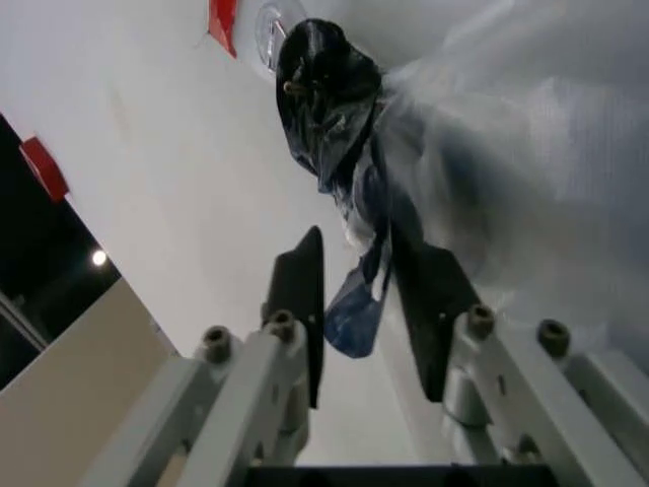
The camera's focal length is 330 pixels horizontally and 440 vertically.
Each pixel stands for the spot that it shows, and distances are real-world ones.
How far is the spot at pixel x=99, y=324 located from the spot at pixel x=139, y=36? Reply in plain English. Roughly 2.164 meters in a straight line.
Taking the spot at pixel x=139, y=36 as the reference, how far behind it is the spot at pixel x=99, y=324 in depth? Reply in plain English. Around 1.725 meters deeper.
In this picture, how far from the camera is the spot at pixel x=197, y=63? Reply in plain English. Close to 0.252 meters.
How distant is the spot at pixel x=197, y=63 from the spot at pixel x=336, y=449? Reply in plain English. I get 0.370 meters.
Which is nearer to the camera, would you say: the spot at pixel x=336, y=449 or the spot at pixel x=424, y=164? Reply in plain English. The spot at pixel x=424, y=164 is closer.
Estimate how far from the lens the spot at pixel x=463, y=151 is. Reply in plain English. Close to 0.129 meters.
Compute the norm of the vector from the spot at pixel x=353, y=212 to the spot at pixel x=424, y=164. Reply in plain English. It's about 0.036 meters.
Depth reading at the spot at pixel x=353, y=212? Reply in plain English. Looks like 0.132 meters.
